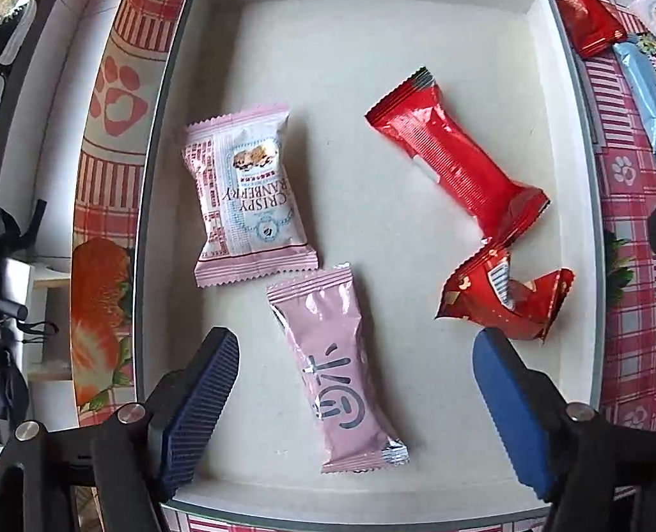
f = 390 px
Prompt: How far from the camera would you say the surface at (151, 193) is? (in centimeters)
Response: Around 16.6 cm.

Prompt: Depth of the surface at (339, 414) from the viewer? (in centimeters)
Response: Around 16.5 cm.

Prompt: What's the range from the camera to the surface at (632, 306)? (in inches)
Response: Around 6.8 in.

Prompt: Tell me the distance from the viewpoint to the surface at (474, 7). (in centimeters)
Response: Around 19.1 cm.

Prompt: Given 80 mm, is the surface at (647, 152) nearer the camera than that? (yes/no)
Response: No.

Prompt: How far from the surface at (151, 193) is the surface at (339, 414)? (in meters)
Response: Around 0.130 m.

